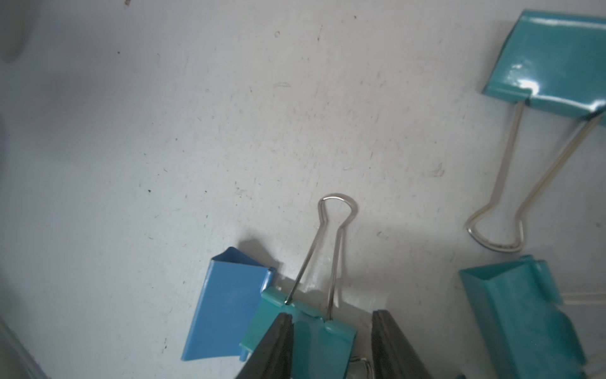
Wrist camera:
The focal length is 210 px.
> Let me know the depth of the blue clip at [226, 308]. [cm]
10.4 centimetres.
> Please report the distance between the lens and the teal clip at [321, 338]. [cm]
9.3 centimetres.
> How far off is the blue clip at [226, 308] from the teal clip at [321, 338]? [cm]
4.8 centimetres.
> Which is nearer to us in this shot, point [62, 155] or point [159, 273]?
Point [159, 273].
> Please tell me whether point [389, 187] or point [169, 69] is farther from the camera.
Point [169, 69].
